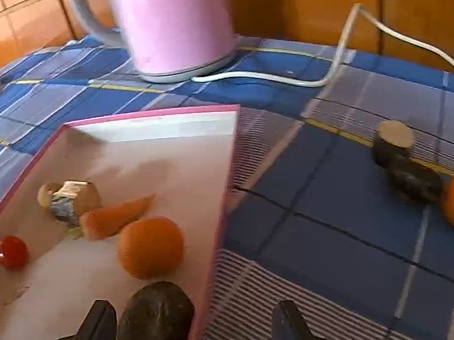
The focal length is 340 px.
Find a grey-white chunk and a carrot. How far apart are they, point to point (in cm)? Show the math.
Grey-white chunk: pixel (71, 200), depth ≈ 23.2 cm
Carrot: pixel (117, 216), depth ≈ 23.8 cm
Gap in the image plane ≈ 3.5 cm
Depth gap = 23.8 - 23.2 = 0.6 cm
Straight-line distance = √(gap in the image plane² + depth gap²) = √(3.5² + 0.6²) = 3.6 cm
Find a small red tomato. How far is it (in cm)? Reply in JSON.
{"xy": [11, 252], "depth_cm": 22.8}
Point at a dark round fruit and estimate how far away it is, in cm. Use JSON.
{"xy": [156, 330], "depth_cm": 15.8}
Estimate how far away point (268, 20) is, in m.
0.47
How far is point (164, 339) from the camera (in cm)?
15.5
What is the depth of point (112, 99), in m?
0.43
